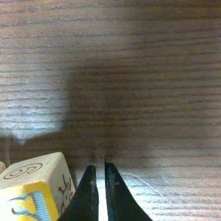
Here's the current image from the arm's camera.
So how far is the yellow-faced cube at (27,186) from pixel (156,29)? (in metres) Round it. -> ~0.09m
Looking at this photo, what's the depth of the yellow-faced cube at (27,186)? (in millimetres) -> ~74mm
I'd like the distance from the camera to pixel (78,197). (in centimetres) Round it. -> ~6cm
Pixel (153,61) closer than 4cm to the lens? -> No
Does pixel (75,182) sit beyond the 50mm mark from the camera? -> Yes
